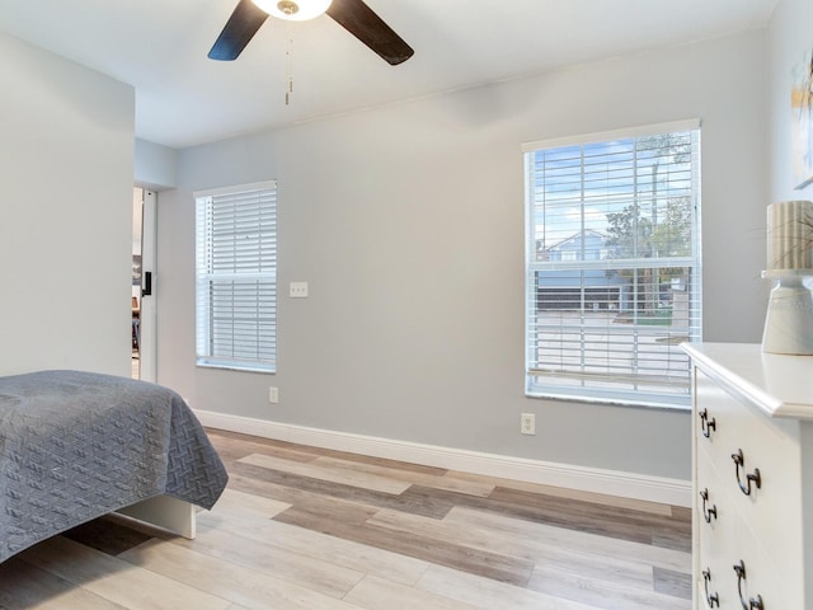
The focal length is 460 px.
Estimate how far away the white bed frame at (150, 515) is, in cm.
212.1
